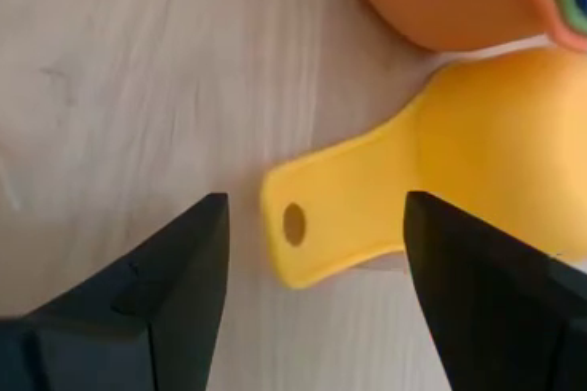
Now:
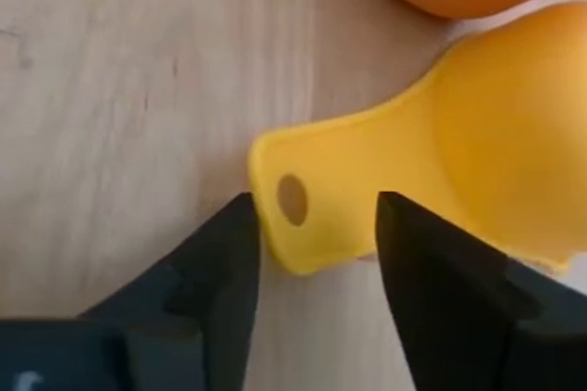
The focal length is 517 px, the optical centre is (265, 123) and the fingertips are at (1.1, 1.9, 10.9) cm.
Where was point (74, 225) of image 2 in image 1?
[111, 244]
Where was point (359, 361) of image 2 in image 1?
[340, 360]
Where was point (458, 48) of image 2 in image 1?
[441, 77]
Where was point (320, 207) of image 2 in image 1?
[316, 229]
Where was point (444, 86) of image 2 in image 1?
[427, 115]
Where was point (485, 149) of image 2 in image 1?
[457, 175]
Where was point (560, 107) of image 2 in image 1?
[523, 152]
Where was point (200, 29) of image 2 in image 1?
[218, 63]
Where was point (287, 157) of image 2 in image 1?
[291, 187]
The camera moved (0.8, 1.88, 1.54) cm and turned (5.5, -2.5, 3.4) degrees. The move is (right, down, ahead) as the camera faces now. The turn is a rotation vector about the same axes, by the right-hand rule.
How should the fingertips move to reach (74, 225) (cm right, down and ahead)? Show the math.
Match in image 1: (111, 244)
Lens distortion: small
Without the rotation = (111, 244) rotated by (-5.5, 2.5, -3.4) degrees = (140, 304)
Shift in y = 304 - 225 = 79 px
Pixels from centre = 304 - 123 = 181 px
Depth = (focal length · move down - pixels from centre · move ahead) / shift = (517 · 1.88 - 181 · 1.54) / 79 = (971.96 - 278.74) / 79 = 693.22 / 79 = 8.8 cm
Right of the camera = (x - centre x) · depth / focal length = (74 - 265) · 8.8 / 517 = -3.3 cm
Down from the camera = (y - centre y) · depth / focal length = (225 - 123) · 8.8 / 517 = 1.7 cm
Offset = (right, down, depth) - fingertips = (-3.3, 1.7, 8.8) - (1.1, 1.9, 10.9) = (-4.4, -0.2, -2.1) cm
Between the fingers? maybe
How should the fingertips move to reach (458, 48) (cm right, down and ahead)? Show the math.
Match in image 1: (441, 77)
Lens distortion: small
Without the rotation = (441, 77) rotated by (-5.5, 2.5, -3.4) degrees = (464, 115)
Shift in y = 115 - 48 = 67 px
Pixels from centre = 115 - 123 = -8 px
Depth = (focal length · move down - pixels from centre · move ahead) / shift = (517 · 1.88 - (-8) · 1.54) / 67 = (971.96 - (-12.32)) / 67 = 984.28 / 67 = 14.7 cm
Right of the camera = (x - centre x) · depth / focal length = (458 - 265) · 14.7 / 517 = 5.5 cm
Down from the camera = (y - centre y) · depth / focal length = (48 - 123) · 14.7 / 517 = -2.1 cm
Offset = (right, down, depth) - fingertips = (5.5, -2.1, 14.7) - (1.1, 1.9, 10.9) = (4.4, -4.0, 3.8) cm
Between the fingers? no
